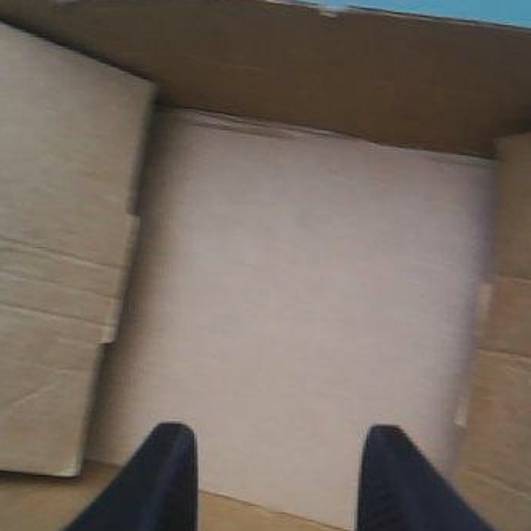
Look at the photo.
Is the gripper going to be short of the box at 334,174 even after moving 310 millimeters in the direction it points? no
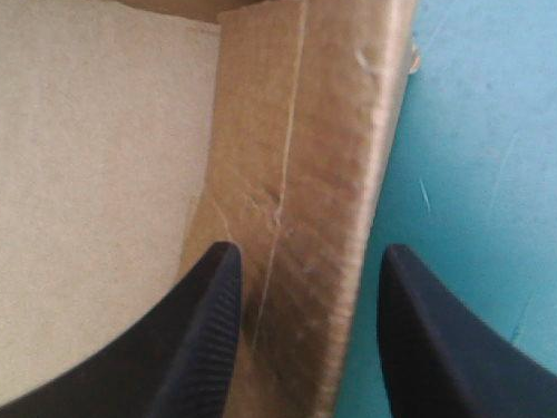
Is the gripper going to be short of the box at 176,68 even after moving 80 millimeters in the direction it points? yes
